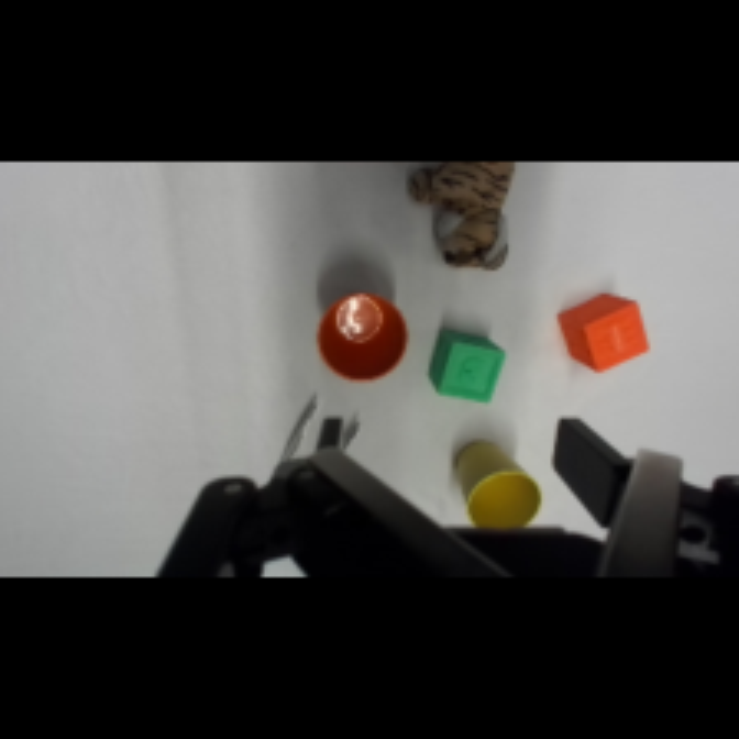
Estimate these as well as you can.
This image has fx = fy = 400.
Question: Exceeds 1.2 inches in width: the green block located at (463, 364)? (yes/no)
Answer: yes

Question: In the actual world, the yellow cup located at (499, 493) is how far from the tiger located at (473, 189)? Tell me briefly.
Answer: It comes to 13.1 inches.

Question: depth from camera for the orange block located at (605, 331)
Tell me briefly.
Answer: 15.5 inches.

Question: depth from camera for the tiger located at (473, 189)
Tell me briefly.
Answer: Close to 13.5 inches.

